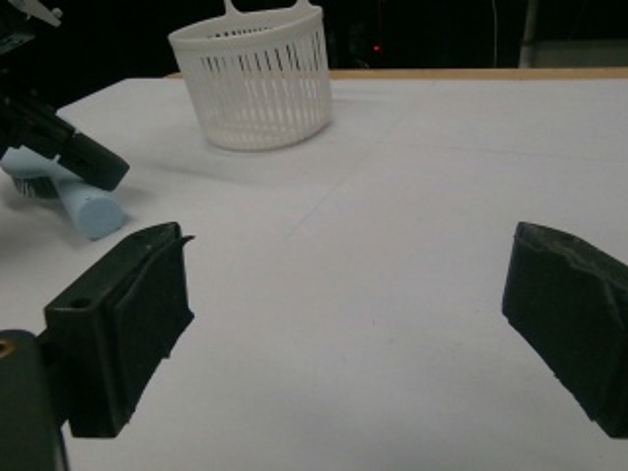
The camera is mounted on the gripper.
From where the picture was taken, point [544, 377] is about 15.6 cm away.
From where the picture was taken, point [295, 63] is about 32.3 cm away.
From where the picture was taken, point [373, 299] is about 20.2 cm away.
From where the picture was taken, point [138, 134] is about 45.6 cm away.
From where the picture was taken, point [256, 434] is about 15.6 cm away.
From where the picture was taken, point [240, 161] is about 35.3 cm away.
